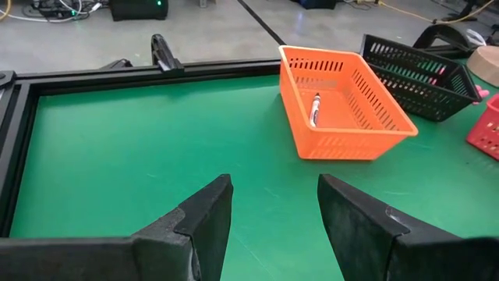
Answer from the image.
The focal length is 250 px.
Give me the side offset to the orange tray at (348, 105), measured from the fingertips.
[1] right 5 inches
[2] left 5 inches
[1] right 5 inches
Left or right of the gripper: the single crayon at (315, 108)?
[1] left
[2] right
[2] right
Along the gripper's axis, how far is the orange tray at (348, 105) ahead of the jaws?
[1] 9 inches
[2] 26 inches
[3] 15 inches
[1] 9 inches
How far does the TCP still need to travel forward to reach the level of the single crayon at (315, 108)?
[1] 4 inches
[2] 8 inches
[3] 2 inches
[2] 8 inches
